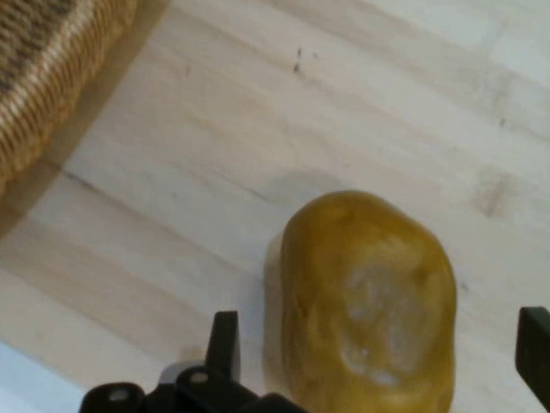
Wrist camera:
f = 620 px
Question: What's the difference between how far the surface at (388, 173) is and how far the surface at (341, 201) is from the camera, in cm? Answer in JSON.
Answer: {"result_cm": 4.5}

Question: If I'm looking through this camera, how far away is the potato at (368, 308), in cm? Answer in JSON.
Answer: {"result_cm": 20.3}

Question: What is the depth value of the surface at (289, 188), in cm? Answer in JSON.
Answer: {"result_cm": 26.8}

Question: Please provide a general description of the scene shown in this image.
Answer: A smooth, yellowish-brown, potato-like object rests on a pale wooden surface between the black fingers of a gripper. Part of a woven item is visible in the upper left corner, and a pale bluish-white area appears in the lower left corner.

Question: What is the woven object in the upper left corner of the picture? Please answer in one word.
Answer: Basket

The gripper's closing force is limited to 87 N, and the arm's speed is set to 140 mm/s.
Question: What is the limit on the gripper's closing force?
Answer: The gripper's closing force is limited to 87 N.

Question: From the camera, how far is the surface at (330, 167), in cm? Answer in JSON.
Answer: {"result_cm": 27.2}

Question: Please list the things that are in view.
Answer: The view contains a rounded yellowish-brown object, part of a woven basket, black gripper parts and a light wooden surface.

